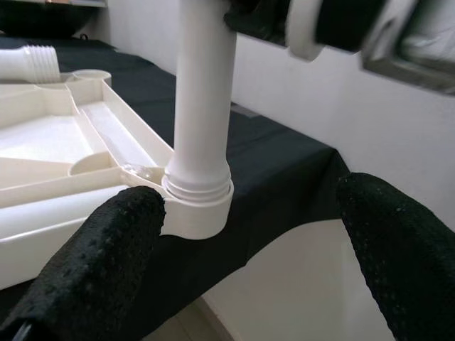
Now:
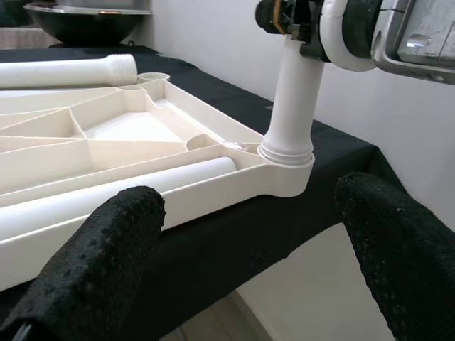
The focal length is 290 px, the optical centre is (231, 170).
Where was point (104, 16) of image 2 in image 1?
[51, 6]
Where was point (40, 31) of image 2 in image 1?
out of view
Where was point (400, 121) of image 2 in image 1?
[360, 123]
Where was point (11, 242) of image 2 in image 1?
out of view
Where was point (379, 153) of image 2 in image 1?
[338, 157]
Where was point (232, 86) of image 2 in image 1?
hidden
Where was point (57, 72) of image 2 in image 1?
out of view
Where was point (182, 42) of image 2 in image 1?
[139, 37]
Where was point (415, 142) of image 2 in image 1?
[376, 147]
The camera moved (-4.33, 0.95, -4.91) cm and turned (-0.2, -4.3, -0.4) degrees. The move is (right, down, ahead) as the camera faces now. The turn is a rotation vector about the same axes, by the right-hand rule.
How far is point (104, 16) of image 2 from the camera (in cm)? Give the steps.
In image 1: (51, 6)
Lens distortion: small
Without the rotation = (51, 6) rotated by (0.2, 4.3, 0.4) degrees = (81, 10)
Parallax in x = 81 - 104 = -23 px
Pixels from centre = 81 - 231 = -150 px
Depth = (focal length * move right - pixels from centre * move ahead) / parallax = (290 * (-4.33) - (-150) * (-4.91)) / (-23) = (-1255.7 - 736.5) / (-23) = -1992.2 / (-23) = 86.6 cm
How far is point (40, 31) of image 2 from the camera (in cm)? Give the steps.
In image 1: out of view, so can't triangulate
Depth by eye ≈ 105.8 cm
